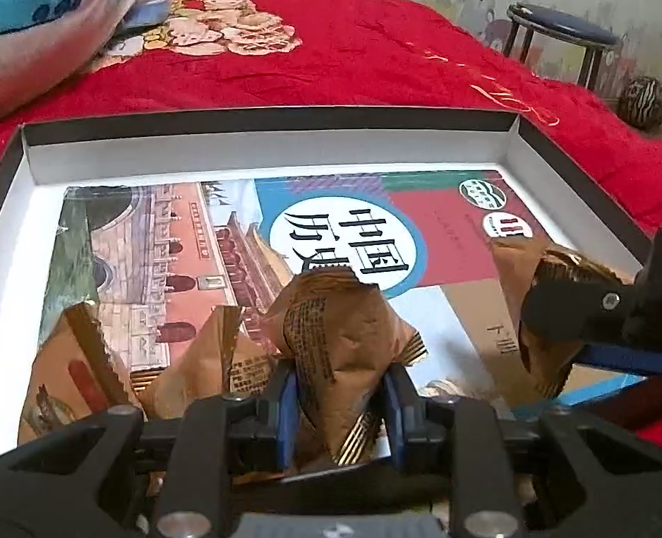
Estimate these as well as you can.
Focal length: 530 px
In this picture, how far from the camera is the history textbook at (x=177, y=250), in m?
0.245 m
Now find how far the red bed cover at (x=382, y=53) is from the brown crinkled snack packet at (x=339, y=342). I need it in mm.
453 mm
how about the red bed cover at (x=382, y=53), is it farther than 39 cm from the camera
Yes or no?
Yes
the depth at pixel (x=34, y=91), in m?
0.349 m
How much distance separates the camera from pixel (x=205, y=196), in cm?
27.8 cm
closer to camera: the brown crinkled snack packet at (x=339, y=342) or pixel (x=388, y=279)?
The brown crinkled snack packet at (x=339, y=342)
